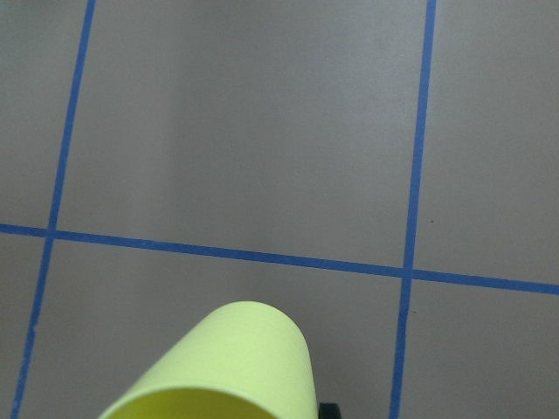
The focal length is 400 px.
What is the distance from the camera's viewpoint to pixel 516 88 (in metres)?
0.439

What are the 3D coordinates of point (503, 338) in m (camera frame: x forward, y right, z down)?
(0.406, 0.226, 0.132)

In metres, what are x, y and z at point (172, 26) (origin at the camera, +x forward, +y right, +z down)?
(0.479, -0.128, -0.216)

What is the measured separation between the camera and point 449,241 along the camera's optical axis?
1.388 ft

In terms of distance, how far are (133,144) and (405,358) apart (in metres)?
0.377

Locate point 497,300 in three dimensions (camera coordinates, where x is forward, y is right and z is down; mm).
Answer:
(412, 223, 95)

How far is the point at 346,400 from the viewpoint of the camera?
409 mm

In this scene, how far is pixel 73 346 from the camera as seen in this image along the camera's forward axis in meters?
0.434

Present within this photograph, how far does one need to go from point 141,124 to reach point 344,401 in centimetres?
37.5

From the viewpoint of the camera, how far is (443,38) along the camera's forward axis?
453 mm

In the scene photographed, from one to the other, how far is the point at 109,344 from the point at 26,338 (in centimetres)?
9.4

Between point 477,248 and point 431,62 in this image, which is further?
point 431,62

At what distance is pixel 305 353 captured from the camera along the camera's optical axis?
0.528 ft

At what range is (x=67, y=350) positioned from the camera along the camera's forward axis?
43.4 cm

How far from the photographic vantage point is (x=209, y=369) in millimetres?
114

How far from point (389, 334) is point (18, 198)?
43.8 cm

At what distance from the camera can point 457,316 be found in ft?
1.352

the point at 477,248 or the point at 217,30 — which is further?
the point at 217,30

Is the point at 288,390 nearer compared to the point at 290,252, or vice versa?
the point at 288,390

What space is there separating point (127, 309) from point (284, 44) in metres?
0.346

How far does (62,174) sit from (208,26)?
0.792 feet

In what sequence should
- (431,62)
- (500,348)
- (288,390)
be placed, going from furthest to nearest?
(431,62) → (500,348) → (288,390)

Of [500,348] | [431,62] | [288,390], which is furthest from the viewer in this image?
[431,62]
